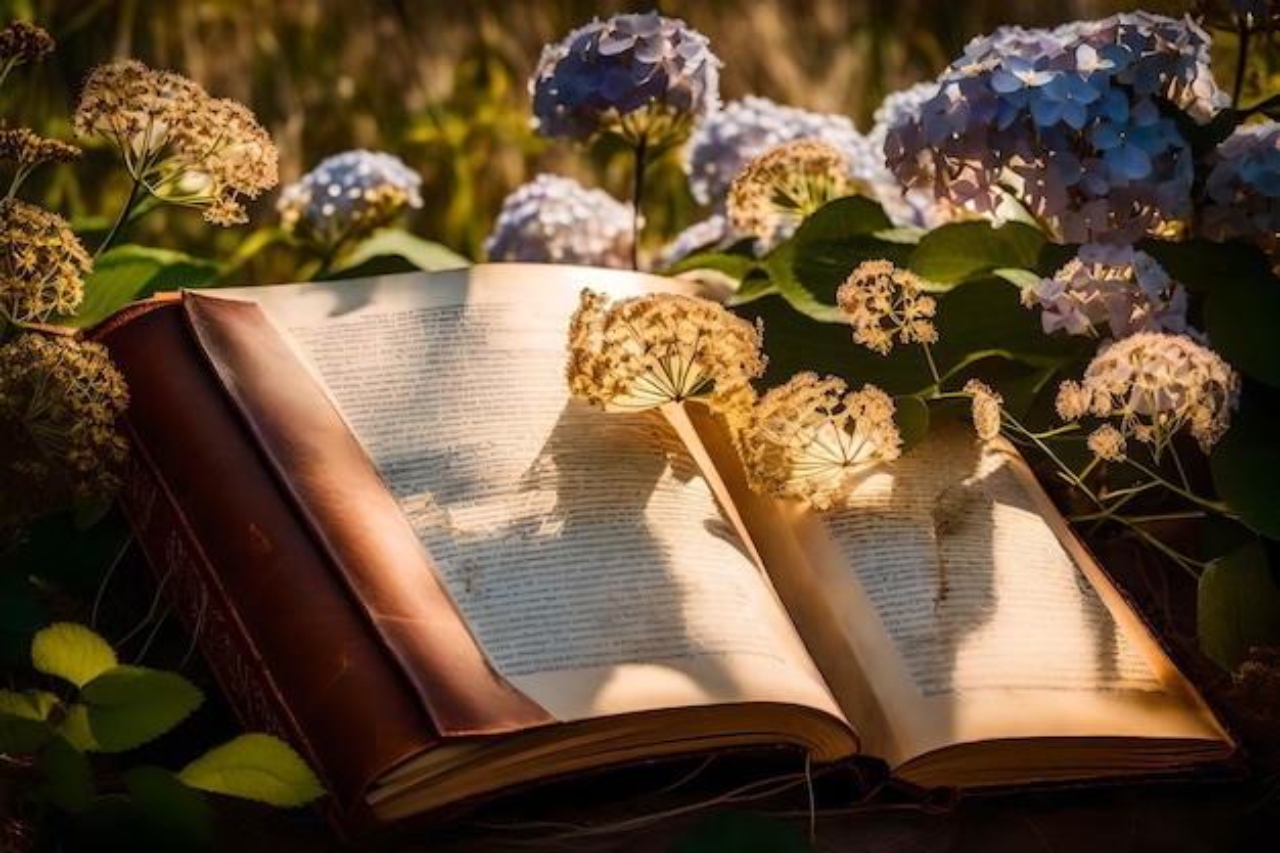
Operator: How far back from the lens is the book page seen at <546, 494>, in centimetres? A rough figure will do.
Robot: 85 cm, roughly.
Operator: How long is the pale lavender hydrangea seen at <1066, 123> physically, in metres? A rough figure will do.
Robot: I'd say 0.12 m.
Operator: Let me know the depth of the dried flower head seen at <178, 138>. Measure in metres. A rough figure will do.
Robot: Roughly 0.92 m.
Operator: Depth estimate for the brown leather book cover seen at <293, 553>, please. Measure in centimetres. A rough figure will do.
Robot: Around 80 cm.
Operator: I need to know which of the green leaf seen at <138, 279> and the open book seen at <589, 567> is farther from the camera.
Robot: The green leaf is further.
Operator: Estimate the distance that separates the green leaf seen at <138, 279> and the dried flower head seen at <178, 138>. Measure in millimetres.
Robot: 115 mm
